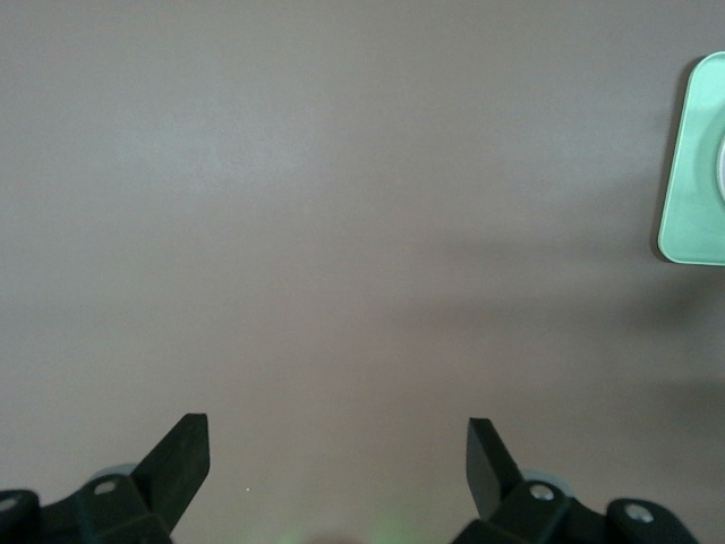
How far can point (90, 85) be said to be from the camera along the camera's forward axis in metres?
0.561

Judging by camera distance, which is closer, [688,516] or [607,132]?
[607,132]

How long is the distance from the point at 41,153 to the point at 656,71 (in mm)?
808

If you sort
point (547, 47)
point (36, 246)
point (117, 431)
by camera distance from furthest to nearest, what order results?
point (117, 431)
point (36, 246)
point (547, 47)

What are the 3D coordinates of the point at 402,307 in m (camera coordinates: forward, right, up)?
(0.611, 0.051, -0.043)

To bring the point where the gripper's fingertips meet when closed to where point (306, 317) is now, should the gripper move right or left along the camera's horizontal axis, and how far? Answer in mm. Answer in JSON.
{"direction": "left", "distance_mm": 73}

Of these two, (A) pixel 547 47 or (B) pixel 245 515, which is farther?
(B) pixel 245 515

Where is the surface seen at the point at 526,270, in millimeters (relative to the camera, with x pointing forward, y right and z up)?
(602, 220, 9)

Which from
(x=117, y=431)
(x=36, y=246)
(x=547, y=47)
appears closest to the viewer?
(x=547, y=47)

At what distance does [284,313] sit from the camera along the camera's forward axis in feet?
2.009

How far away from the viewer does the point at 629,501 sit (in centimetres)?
10.1

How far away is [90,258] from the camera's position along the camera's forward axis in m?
0.600

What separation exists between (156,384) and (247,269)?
0.219 m

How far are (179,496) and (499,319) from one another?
1.774 feet

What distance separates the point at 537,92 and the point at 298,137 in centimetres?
31.5

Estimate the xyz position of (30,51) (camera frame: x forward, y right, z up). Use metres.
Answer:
(0.554, -0.426, 0.286)

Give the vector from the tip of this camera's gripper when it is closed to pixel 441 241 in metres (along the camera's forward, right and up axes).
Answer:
(0.431, 0.112, 0.110)

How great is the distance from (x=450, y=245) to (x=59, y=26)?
1.874ft

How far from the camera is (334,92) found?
563 mm

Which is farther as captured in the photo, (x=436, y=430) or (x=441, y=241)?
(x=436, y=430)

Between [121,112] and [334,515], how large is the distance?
25.37 inches

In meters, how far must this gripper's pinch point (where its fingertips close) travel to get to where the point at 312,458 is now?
0.533

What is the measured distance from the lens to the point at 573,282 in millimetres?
605

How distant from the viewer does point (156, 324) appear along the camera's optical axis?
616mm

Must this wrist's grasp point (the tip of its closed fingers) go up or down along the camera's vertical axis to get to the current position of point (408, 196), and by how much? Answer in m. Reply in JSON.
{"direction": "up", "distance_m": 0.169}

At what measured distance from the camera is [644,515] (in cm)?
9.6

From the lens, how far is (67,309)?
2.008ft
